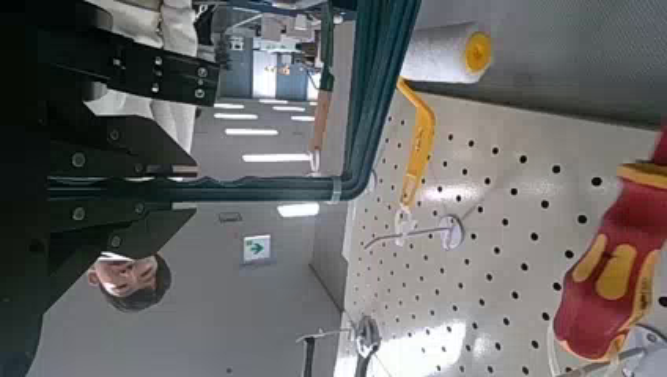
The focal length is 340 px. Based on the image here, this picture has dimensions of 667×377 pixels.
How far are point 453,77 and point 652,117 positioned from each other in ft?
0.430

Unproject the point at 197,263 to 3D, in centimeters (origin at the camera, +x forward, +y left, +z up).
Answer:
(277.9, 112.7, -57.8)

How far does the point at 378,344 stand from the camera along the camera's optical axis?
14.00 inches

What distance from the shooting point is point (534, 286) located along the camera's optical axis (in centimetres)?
28.1

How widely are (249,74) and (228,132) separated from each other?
3.117ft

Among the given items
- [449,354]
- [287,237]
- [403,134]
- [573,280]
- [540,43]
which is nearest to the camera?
[573,280]

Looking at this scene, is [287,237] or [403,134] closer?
[403,134]

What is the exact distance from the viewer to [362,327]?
0.377 meters

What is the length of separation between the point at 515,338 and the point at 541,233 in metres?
0.101

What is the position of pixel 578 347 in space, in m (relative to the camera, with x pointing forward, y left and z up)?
(0.164, -0.117, -0.075)

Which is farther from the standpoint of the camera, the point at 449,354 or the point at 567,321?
the point at 449,354

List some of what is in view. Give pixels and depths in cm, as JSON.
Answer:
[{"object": "person", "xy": [129, 280], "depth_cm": 98.3}]

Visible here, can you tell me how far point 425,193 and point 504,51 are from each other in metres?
0.167

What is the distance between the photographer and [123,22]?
83.7cm

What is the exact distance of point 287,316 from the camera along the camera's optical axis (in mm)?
2455

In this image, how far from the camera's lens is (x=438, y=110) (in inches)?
14.67

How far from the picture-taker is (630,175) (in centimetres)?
14.1

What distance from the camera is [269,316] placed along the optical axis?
2437 millimetres
